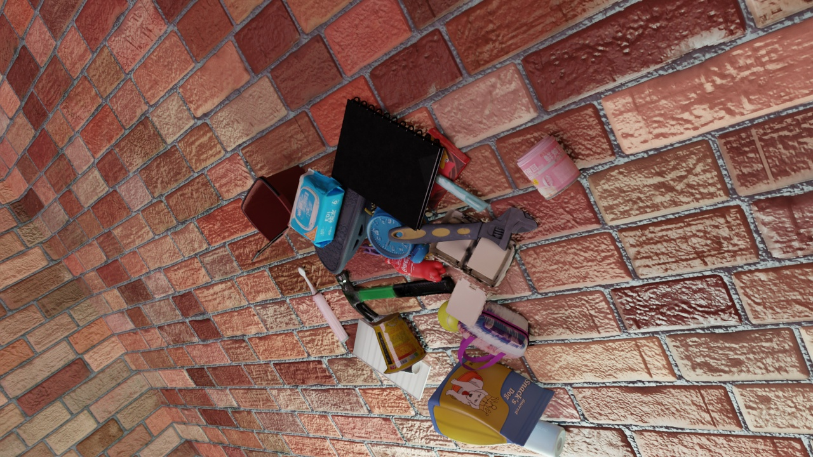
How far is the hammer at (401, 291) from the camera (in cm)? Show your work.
Opposite edges: (336, 279), (455, 286)
Real size across the view ≈ 26.0 cm
Apparent size = √((455 - 336)² + (286 - 279)²) = 119 px
Focal length ≈ 580 px
Depth = focal length · real size / apparent size = 580 · 26.0 / 119 = 126.7 cm
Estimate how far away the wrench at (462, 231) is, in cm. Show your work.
Opposite edges: (391, 241), (532, 216)
Real size across the view ≈ 25.0 cm
Apparent size = √((532 - 391)² + (241 - 216)²) = 143 px
Depth = focal length · real size / apparent size = 580 · 25.0 / 143 = 101.4 cm
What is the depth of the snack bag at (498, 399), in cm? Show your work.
Opposite edges: (428, 402), (549, 402)
Real size across the view ≈ 24.2 cm
Apparent size = 549 - 428 = 121 px
Depth = focal length · real size / apparent size = 580 · 24.2 / 121 = 116.0 cm
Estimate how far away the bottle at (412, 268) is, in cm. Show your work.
Opposite edges: (385, 261), (445, 267)
Real size across the view ≈ 12.1 cm
Apparent size = √((445 - 385)² + (267 - 261)²) = 60 px
Depth = focal length · real size / apparent size = 580 · 12.1 / 60 = 117.0 cm
